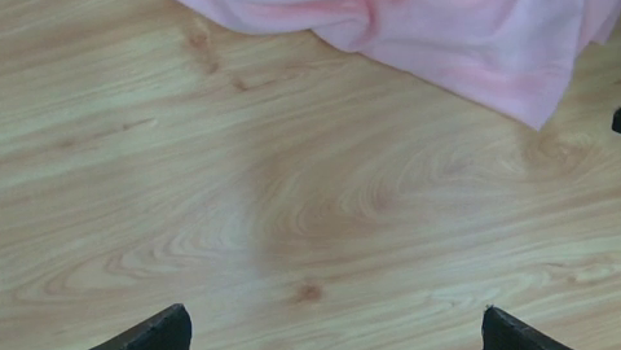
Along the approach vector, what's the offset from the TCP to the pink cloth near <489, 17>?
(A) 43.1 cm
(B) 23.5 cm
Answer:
B
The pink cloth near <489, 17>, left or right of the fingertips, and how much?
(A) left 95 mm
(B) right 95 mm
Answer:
B
